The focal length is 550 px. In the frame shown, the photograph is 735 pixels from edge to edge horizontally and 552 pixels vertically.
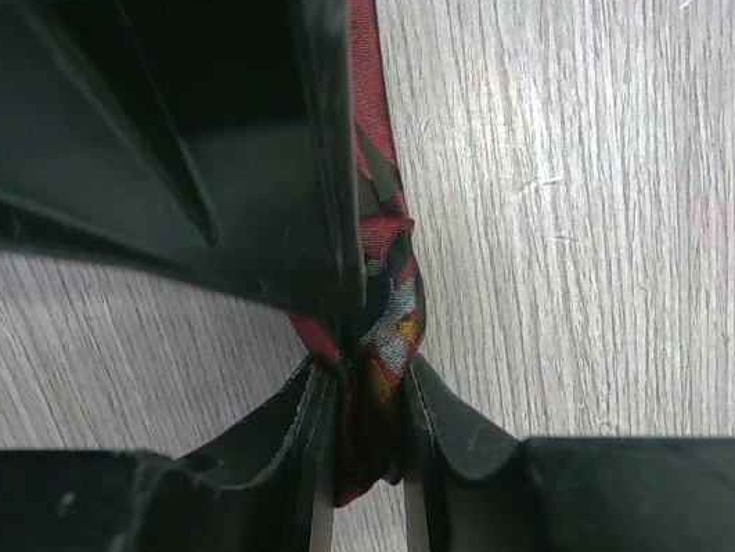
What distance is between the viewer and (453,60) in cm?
13.1

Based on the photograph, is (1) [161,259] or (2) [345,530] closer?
(1) [161,259]

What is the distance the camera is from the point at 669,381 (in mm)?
151

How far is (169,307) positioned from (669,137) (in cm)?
13.7

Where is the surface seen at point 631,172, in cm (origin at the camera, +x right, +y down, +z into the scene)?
(6.7, -2.6, 13.7)

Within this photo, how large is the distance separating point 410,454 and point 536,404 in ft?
0.23

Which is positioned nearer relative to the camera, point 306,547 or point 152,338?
point 306,547

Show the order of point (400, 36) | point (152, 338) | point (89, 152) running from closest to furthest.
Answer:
1. point (89, 152)
2. point (400, 36)
3. point (152, 338)

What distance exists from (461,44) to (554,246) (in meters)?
0.06

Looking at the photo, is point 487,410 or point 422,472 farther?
point 487,410

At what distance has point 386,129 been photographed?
0.434 feet

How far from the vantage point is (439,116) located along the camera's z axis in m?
0.13

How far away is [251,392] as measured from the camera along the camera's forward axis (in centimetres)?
15.4

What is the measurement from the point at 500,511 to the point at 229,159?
0.175 feet

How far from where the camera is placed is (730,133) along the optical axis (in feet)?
0.44

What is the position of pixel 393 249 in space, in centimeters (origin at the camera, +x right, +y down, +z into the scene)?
(0.6, -0.6, 12.0)

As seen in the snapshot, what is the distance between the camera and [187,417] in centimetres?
15.6

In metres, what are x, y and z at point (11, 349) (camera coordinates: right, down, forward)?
(-0.099, 0.021, 0.152)

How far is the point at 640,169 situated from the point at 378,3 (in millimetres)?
76

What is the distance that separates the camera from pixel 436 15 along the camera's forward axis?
0.13 m

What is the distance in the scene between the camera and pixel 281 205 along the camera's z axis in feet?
0.26

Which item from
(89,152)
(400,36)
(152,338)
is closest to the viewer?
(89,152)

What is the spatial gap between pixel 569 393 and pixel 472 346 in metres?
0.03
